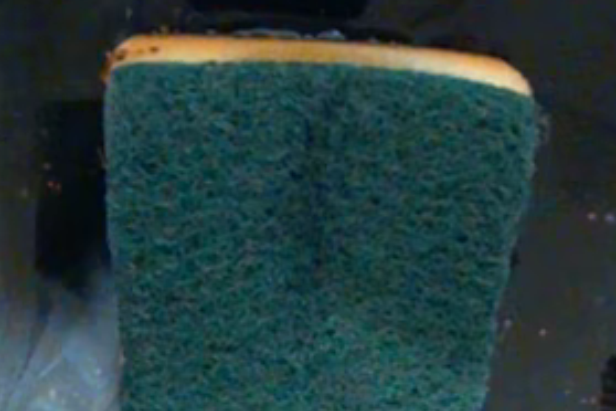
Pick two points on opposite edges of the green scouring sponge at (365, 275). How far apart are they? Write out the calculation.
True size ≈ 5.4 cm
Opposite edges: (115, 275), (508, 275)
Size in pixels = 508 - 115 = 393 px
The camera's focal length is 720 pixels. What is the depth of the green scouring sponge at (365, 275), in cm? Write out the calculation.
Distance from the camera = focal length * true size / size in pixels = 720 * 5.4 / 393 = 9.9 cm
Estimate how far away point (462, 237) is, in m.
0.098
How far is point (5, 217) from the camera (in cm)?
12.1
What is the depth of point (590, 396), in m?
0.130
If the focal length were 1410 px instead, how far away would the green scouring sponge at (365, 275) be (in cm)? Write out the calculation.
Distance from the camera = focal length * true size / size in pixels = 1410 * 5.4 / 393 = 19.4 cm
